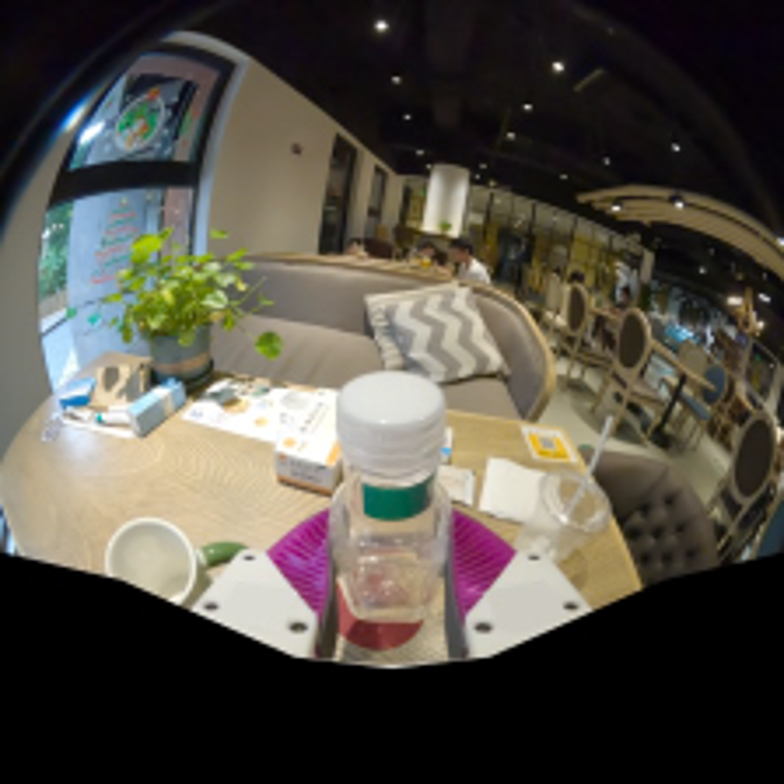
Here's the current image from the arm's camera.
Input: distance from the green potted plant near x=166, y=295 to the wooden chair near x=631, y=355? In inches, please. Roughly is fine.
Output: about 102in
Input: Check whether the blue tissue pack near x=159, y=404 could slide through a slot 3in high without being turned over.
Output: yes
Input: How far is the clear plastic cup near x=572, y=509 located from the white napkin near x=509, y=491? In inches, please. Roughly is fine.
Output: about 6in
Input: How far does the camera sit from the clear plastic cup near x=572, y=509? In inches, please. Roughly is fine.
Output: about 10in
